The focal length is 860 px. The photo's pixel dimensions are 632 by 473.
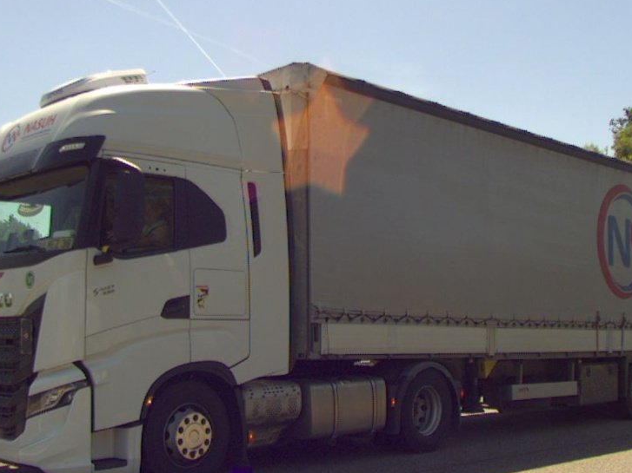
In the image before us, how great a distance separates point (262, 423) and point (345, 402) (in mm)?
1219

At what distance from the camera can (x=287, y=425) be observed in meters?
9.05

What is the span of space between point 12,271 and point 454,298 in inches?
208

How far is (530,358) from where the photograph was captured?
12319mm

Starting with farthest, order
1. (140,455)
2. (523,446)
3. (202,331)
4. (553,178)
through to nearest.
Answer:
(553,178)
(523,446)
(202,331)
(140,455)

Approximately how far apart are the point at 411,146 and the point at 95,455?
517cm

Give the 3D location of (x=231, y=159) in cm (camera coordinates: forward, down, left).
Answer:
(850, -72, 84)

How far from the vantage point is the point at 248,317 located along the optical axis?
27.6 ft

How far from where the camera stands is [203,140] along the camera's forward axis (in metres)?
8.26

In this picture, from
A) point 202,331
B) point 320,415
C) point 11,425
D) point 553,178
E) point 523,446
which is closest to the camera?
point 202,331

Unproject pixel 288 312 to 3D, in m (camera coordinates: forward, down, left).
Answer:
(8.84, 0.74, 0.29)

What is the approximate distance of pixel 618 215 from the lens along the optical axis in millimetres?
14091

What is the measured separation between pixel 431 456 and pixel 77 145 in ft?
16.6

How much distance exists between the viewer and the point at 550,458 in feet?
32.0

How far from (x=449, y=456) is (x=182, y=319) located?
3734 millimetres

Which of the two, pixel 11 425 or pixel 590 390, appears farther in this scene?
pixel 590 390

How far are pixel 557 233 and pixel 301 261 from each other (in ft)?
16.9

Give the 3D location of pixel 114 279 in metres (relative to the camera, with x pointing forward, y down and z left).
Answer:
(7.48, 0.36, 1.78)

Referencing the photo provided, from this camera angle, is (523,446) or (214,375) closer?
(214,375)

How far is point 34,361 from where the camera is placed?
837 cm

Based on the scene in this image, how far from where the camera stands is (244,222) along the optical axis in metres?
8.50

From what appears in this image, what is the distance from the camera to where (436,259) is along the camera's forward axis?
10592mm

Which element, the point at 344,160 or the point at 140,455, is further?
the point at 344,160
